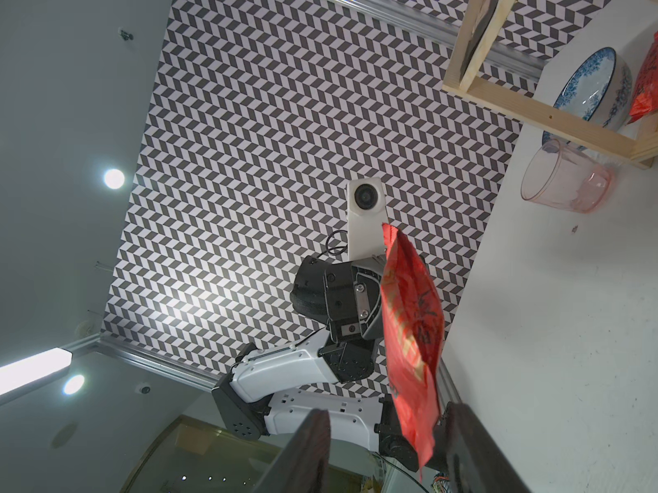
Please tell me the depth of pixel (542,156) as seen from the camera.
31.5 centimeters
I'd like the distance from the camera to pixel (171,286).
81.3 centimeters
Tell me how far it is between pixel (625,286) and pixel (287,166).
67.4 centimeters
For my depth test, please say which of pixel (229,281) and pixel (444,158) is the farther object.
pixel (229,281)
Between pixel (625,286) and pixel (536,368), how much farther out is the latter?
7.6 centimeters
Quick one: depth of pixel (287,166)?
73.3 centimeters
Find the real distance, not the image one, between pixel (536,368) and pixel (542,156).
24.4 centimeters
How far apart, point to point, are pixel (444,158) and pixel (171,286)?
79.0 centimeters
